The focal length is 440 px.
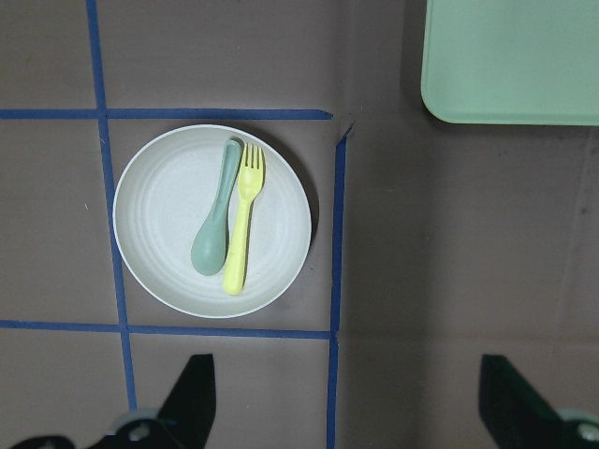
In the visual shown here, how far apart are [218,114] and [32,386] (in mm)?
413

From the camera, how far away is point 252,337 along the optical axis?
50.8cm

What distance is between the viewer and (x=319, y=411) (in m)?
0.526

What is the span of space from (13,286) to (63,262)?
7.1 cm

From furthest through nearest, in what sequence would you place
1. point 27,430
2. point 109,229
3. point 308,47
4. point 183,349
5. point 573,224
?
point 27,430
point 183,349
point 109,229
point 573,224
point 308,47

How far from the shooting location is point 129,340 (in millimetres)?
516

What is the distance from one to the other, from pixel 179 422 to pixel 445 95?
396 mm

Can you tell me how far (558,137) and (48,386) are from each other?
25.35 inches

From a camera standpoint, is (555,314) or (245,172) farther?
(555,314)

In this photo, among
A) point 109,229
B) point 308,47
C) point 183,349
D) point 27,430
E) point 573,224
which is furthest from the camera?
point 27,430

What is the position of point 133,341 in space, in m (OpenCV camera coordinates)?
(-0.205, 0.140, 0.516)

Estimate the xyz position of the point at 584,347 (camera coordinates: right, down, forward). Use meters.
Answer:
(0.309, 0.138, 0.486)

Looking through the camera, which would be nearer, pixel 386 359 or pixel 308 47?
pixel 308 47

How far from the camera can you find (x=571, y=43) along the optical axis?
40.2 cm

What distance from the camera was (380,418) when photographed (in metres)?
0.524

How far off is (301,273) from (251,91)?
199 mm

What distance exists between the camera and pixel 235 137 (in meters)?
0.437

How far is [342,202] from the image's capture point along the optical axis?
1.505 feet

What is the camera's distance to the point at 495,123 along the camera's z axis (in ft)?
1.380

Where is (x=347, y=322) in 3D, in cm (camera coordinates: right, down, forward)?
(4.6, 11.1, 49.4)

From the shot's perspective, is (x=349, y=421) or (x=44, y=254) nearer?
(x=44, y=254)

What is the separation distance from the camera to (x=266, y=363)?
0.515 m

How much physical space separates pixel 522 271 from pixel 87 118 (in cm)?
48.2
